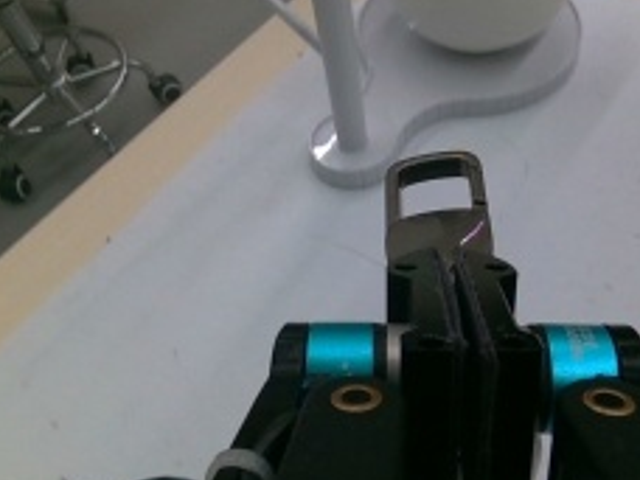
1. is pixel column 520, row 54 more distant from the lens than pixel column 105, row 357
Yes
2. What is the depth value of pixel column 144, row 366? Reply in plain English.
Around 34.6 cm.
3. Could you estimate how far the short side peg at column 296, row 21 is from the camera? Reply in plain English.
Depth: 34.7 cm.
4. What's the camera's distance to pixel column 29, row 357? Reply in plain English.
I'd say 35.9 cm.
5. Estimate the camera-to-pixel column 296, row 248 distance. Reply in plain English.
Close to 37.8 cm.
